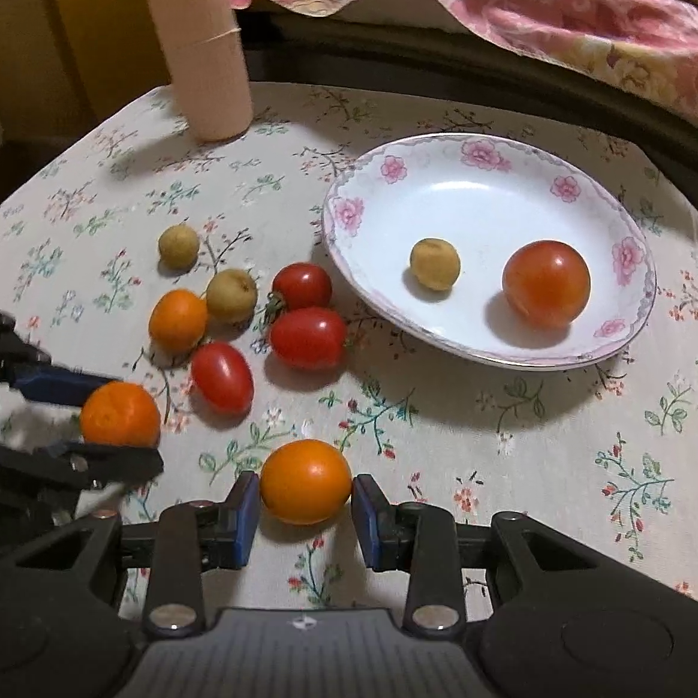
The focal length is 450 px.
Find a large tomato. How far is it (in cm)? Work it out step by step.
Position in the image: (307, 339)
Endpoints: (269, 338), (345, 338)
Apparent size = 345 − 269 = 76 px
Physical size ≈ 3.4 cm
Distance from the camera = focal length × physical size / apparent size = 450 × 3.4 / 76 = 20.1 cm
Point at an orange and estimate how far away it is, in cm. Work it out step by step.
Position in the image: (307, 479)
Endpoints: (305, 439), (305, 524)
Apparent size = 524 − 439 = 85 px
Physical size ≈ 2.8 cm
Distance from the camera = focal length × physical size / apparent size = 450 × 2.8 / 85 = 14.8 cm
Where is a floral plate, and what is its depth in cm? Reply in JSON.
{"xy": [487, 195], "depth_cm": 24.7}
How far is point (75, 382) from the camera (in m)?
0.179
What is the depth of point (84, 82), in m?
0.541
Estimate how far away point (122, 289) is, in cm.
25.1
